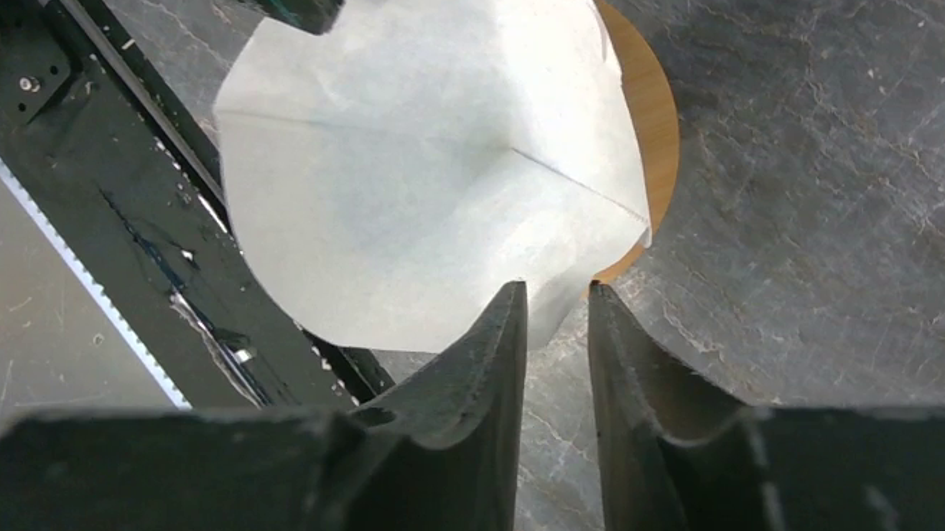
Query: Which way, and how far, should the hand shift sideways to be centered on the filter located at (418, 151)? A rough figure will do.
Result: 4 cm to the left
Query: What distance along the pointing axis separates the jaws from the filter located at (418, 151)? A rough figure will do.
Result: ~4 cm
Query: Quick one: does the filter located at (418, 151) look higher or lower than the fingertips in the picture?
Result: higher
